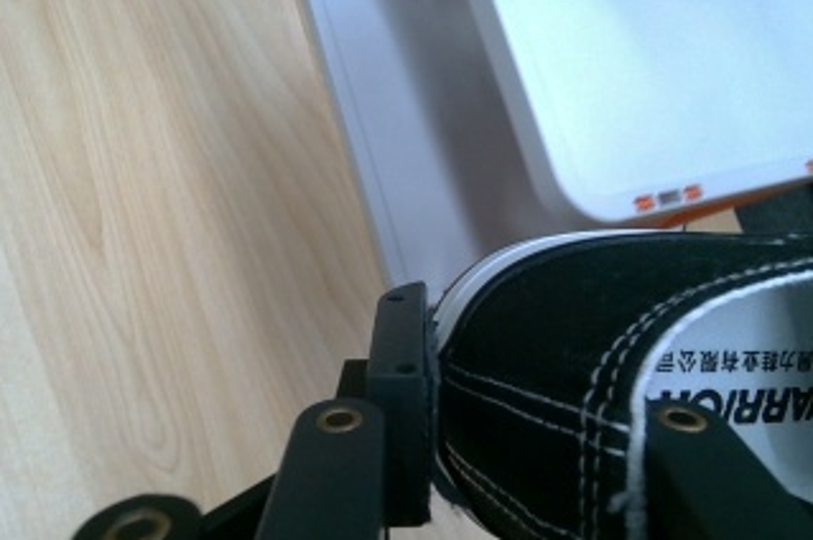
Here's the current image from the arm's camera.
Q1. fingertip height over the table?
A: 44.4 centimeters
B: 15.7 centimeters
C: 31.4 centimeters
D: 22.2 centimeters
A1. D

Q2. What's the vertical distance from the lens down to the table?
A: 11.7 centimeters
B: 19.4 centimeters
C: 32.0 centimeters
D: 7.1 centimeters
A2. C

